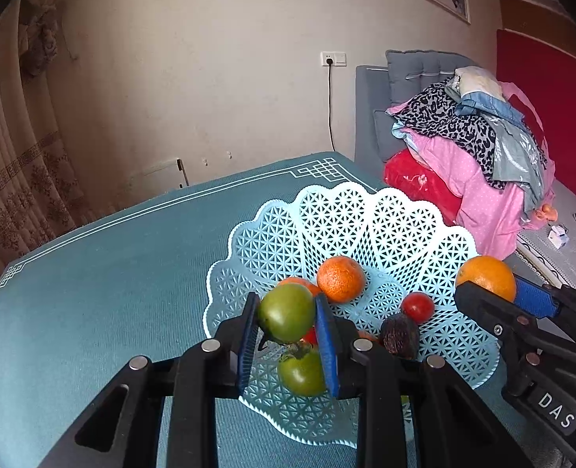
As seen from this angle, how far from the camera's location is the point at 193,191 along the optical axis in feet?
1.208

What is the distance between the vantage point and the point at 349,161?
40.8 cm

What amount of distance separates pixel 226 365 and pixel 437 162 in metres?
1.327

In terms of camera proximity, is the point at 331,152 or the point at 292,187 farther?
the point at 331,152

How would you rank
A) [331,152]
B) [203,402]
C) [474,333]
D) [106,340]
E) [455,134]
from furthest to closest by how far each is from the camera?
[455,134] > [331,152] > [106,340] > [474,333] > [203,402]

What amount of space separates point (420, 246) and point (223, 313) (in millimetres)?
183

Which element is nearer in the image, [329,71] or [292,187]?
[292,187]

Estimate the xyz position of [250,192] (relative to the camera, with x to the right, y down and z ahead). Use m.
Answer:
(-0.055, -0.061, 0.350)

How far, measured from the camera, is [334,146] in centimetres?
153.6

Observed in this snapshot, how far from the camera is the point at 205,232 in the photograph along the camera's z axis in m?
0.288

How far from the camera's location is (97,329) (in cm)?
18.0

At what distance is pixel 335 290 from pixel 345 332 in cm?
8.6

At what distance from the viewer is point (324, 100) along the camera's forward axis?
131.2cm

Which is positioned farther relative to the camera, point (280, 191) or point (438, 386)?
point (280, 191)

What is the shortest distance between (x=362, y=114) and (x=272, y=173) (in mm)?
1291

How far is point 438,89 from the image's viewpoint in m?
1.065

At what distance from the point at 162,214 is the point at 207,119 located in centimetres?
100.1

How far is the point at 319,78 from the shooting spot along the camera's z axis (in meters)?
1.210

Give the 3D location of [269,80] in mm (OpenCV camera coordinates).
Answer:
(-95, -831, 1123)

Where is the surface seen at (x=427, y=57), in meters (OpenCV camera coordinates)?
(0.947, -1.201, 1.102)

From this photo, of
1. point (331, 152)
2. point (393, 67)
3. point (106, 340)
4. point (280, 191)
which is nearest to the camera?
point (106, 340)

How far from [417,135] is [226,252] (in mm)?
1286

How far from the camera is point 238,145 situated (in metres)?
1.276
